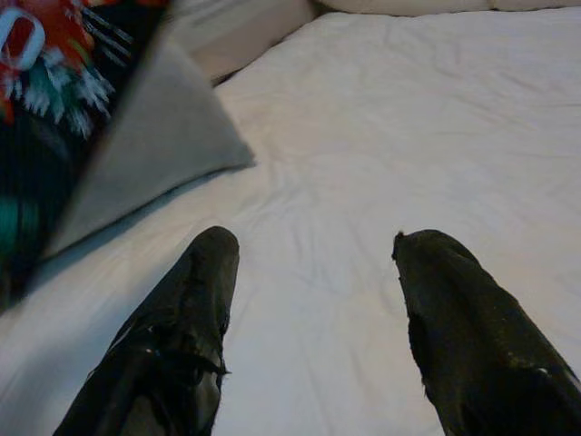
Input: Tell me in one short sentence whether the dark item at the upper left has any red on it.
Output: Yes, the dark item has some red on it.
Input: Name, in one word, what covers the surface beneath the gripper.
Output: Sheet
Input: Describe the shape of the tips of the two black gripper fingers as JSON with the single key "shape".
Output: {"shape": "rounded"}
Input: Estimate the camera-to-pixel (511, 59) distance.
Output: 26 in.
